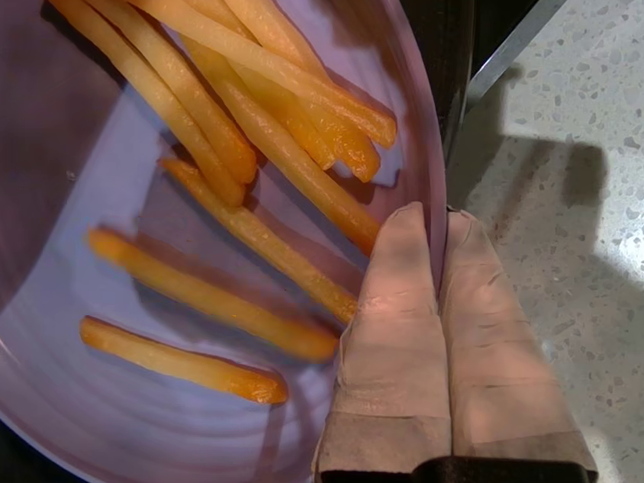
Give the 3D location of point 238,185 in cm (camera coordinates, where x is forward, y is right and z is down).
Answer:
(16.2, -2.6, -1.8)

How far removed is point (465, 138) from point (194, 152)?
0.320 feet

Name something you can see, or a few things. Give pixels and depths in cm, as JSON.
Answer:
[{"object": "orange sticks", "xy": [252, 125], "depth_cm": 15.1}]

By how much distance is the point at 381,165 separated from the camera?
141mm

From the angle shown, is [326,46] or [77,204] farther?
[77,204]

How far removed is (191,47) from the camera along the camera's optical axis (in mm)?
153

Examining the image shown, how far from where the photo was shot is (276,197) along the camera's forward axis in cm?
16.1

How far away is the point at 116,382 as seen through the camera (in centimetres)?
19.5

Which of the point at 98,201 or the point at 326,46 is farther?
the point at 98,201

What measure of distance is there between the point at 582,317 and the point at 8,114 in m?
0.220

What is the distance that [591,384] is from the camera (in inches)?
7.10

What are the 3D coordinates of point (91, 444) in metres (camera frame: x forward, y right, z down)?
(0.188, -0.083, 0.074)

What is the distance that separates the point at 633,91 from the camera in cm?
15.6

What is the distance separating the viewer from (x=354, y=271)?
15.5 cm

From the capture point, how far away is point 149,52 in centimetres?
15.8

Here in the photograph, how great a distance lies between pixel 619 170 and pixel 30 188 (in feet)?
0.697
